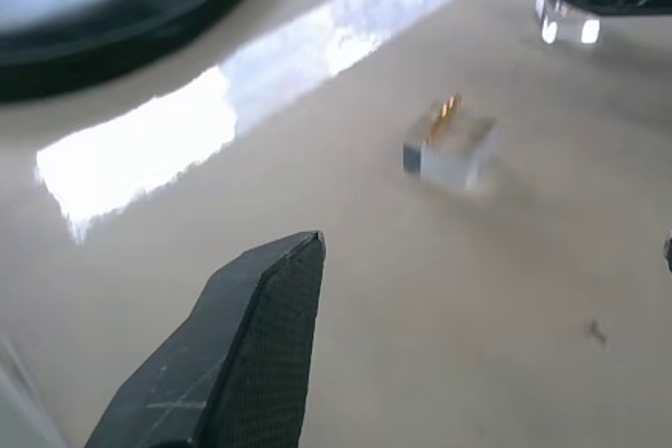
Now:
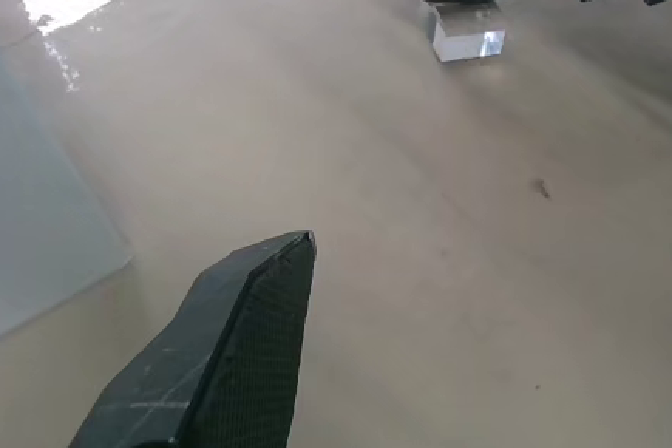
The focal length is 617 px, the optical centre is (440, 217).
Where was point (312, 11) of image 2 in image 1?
[308, 159]
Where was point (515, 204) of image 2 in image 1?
[567, 355]
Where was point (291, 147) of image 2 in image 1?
hidden
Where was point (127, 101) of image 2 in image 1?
[94, 276]
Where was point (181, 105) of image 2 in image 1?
[157, 275]
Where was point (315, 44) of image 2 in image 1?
[312, 192]
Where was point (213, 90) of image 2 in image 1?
[195, 254]
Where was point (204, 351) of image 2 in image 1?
on the gripper
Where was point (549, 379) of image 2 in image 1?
out of view
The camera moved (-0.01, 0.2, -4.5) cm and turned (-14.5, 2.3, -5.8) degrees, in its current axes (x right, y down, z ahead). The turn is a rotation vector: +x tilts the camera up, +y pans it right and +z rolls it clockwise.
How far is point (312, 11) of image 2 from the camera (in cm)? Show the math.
Same point in image 1: (308, 159)
Lens distortion: small
Corrected for the turn = (308, 159) rotated by (14.5, -2.3, 5.8) degrees = (288, -23)
Parallax in y = -23 - 11 = -34 px
Pixels from centre = -23 - 217 = -240 px
Depth = (focal length × move down - pixels from centre × move ahead) / parallax = (617 × 0.2 - (-240) × (-4.5)) / (-34) = (123.4 - 1080) / (-34) = -956.6 / (-34) = 28.1 cm
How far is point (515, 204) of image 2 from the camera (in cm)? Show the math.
Same point in image 1: (567, 355)
Lens distortion: small
Corrected for the turn = (567, 355) rotated by (14.5, -2.3, 5.8) degrees = (532, 207)
Parallax in x = 532 - 515 = 17 px
Pixels from centre = 532 - 440 = 92 px
Depth = (focal length × move right - pixels from centre × move ahead) / parallax = (617 × (-0.01) - 92 × (-4.5)) / 17 = (-6.17 - (-414)) / 17 = 407.83 / 17 = 24.0 cm
